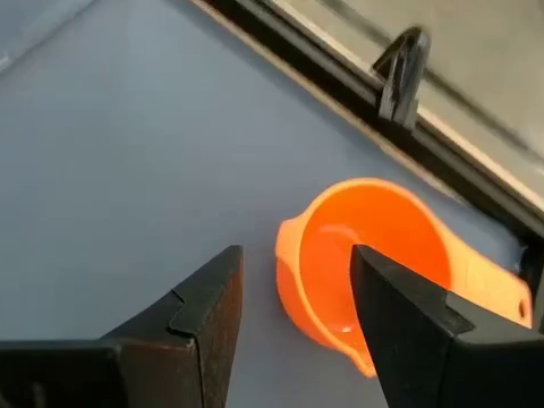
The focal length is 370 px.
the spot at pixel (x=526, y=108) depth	141.7 centimetres
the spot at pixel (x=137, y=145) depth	21.0 centimetres
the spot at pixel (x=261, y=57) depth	25.3 centimetres
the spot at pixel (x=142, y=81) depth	22.0 centimetres
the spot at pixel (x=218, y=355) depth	7.3 centimetres
